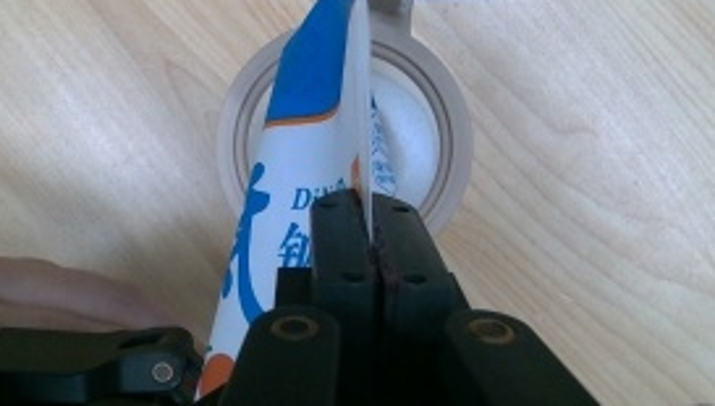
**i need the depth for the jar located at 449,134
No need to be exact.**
18 centimeters

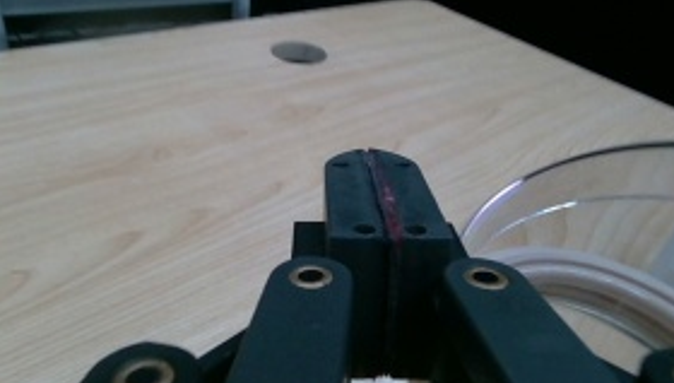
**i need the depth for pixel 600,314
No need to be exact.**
13 centimeters

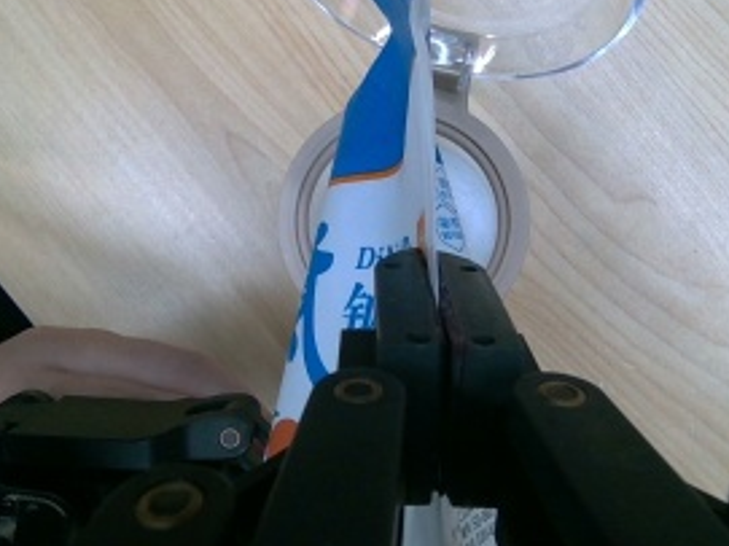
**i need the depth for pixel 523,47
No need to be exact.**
26 centimeters

